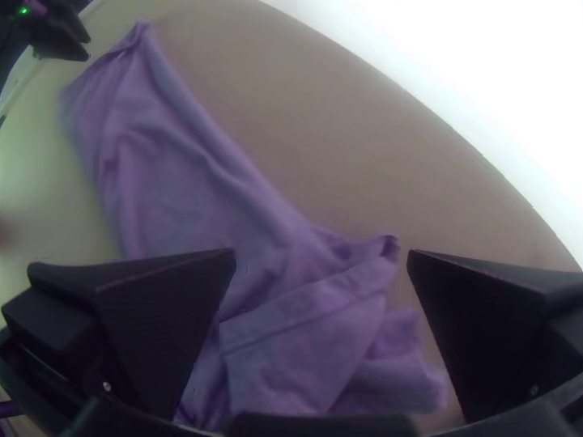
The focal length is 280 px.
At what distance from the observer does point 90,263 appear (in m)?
0.249

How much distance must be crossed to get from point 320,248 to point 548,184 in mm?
262

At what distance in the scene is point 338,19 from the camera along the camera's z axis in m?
0.276

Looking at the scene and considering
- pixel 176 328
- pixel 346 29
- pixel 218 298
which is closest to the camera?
pixel 176 328

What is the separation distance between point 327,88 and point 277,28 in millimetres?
117

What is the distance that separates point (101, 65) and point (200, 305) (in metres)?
0.446

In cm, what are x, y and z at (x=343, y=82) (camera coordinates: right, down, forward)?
(5.0, -13.5, 25.0)

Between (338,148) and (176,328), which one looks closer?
(176,328)

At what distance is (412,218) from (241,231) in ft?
0.463

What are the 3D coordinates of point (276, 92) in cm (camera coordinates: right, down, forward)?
(-1.7, -12.4, 25.7)

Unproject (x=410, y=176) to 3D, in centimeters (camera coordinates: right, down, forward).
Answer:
(10.3, -3.6, 22.4)

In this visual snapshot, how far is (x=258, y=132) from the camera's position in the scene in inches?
9.87

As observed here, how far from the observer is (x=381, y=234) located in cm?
21.8

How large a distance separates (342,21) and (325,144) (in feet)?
0.593

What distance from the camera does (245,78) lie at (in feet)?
0.874

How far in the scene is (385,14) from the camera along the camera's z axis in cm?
27.1

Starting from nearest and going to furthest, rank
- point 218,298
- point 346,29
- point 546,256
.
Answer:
point 218,298 → point 546,256 → point 346,29

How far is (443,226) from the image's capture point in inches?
8.34

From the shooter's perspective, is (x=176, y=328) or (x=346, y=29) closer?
(x=176, y=328)

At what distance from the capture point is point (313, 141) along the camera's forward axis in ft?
0.792

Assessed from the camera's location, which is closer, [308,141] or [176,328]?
[176,328]

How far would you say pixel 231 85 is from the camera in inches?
10.50

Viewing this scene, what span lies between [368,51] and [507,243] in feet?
0.824
